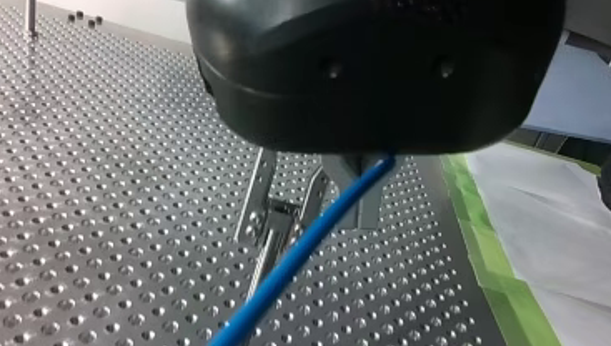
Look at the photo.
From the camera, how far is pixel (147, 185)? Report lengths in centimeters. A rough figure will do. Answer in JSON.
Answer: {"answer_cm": 43}
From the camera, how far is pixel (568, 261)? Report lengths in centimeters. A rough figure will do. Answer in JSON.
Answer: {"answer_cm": 53}
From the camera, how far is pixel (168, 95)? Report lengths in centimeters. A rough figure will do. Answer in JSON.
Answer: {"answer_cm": 61}
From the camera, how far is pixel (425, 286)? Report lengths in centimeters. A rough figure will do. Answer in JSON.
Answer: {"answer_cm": 41}
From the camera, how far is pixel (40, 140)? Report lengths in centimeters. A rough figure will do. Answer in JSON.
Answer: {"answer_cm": 45}
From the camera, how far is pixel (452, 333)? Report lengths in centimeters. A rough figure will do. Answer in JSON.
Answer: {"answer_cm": 36}
